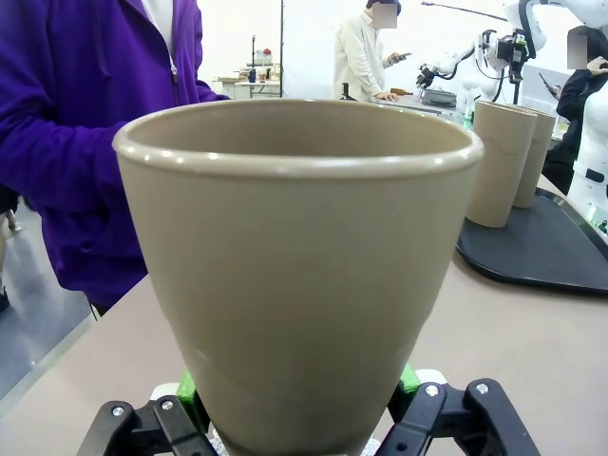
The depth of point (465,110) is 2.290 m.
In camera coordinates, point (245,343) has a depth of 0.061 m.
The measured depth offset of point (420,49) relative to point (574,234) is 2.237 m.
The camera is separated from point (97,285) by 0.473 m.
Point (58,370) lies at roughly 0.193 m from the camera.
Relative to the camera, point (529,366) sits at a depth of 0.208 m.
